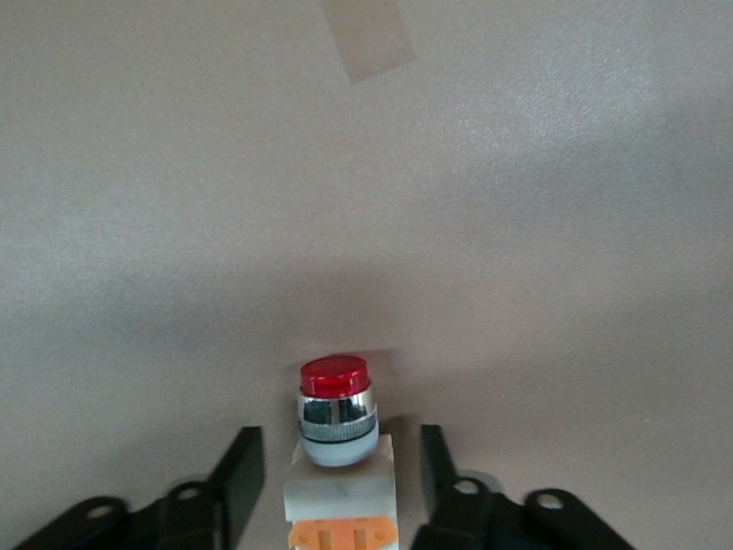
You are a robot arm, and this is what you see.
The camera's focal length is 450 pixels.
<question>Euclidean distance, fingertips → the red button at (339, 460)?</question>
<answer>1.6 cm</answer>
